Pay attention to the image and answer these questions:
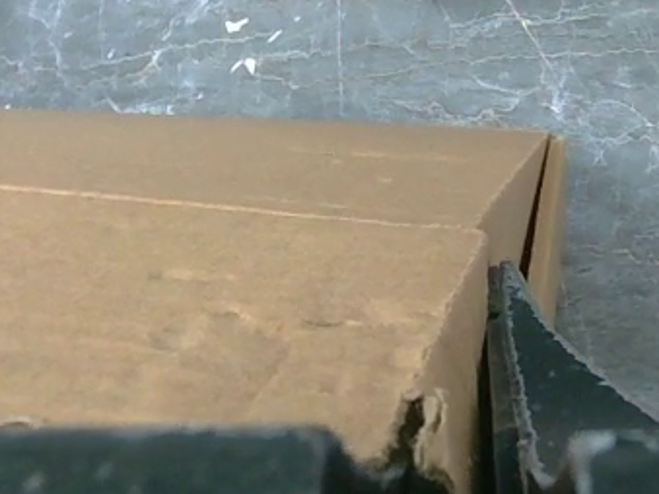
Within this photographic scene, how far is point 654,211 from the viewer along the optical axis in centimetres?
30.4

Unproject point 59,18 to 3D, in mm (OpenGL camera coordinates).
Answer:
(-133, 115, -443)

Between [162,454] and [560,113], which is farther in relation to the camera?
[560,113]

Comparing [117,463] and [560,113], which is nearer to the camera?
[117,463]

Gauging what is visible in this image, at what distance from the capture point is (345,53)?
0.38 m

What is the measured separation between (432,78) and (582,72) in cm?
6.4

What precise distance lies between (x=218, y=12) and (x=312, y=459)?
1.302ft

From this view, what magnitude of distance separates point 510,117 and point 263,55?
0.12 meters

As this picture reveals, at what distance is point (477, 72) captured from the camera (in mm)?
351

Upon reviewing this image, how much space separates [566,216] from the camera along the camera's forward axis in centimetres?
31.5

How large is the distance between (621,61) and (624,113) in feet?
0.08

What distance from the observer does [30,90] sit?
0.43m

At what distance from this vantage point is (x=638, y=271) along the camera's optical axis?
0.30 metres

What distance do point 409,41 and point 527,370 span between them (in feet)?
0.96

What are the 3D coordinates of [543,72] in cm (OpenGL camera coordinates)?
(8.9, 7.3, -34.0)

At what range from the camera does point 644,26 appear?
33.0 centimetres

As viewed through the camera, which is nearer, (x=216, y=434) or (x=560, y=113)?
(x=216, y=434)

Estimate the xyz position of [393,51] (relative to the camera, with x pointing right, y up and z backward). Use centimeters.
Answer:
(2.9, 8.7, -36.9)

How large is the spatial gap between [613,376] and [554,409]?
225mm

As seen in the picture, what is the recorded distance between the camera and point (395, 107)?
1.178 feet

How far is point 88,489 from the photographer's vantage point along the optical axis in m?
0.04
